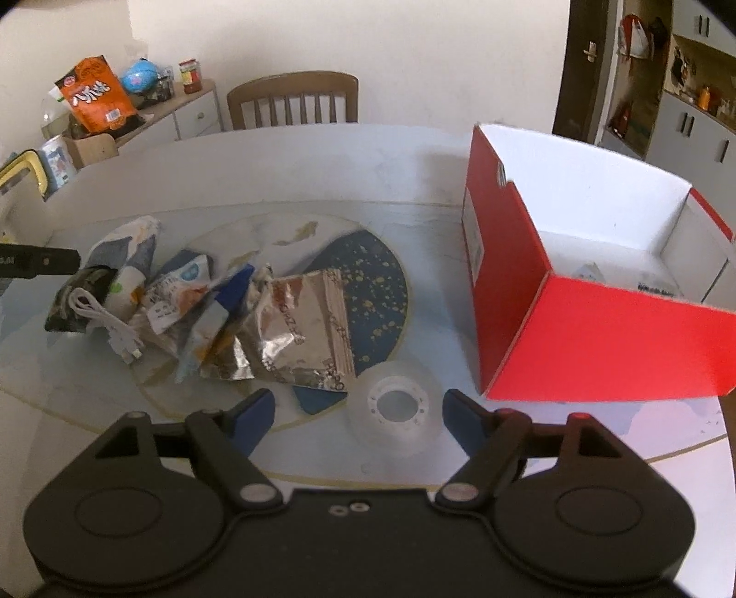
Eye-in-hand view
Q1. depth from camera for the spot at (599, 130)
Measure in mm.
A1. about 1848 mm

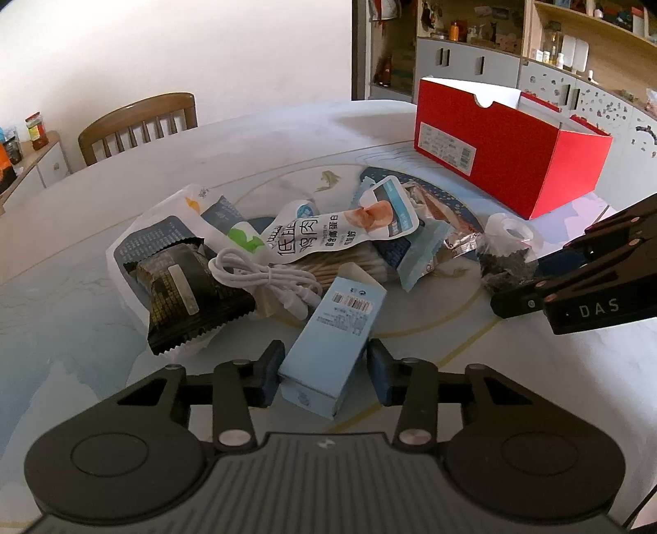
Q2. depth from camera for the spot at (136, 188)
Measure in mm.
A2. about 388 mm

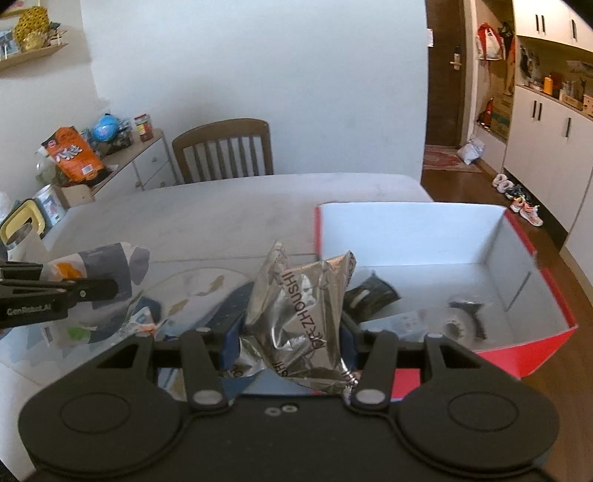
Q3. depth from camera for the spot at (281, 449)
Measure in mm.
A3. about 43 mm

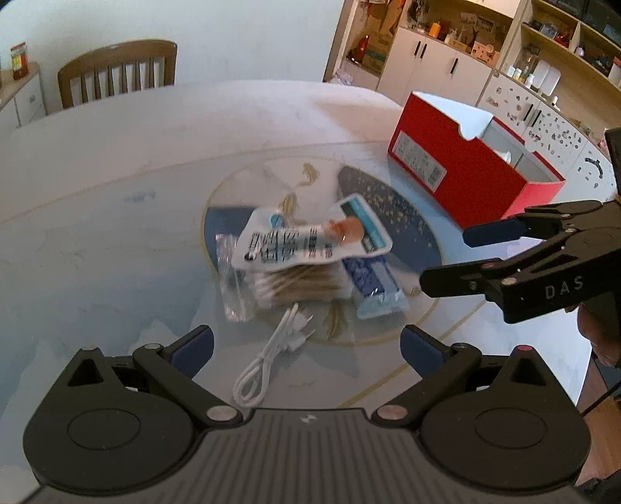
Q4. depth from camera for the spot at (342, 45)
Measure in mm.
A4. about 2308 mm

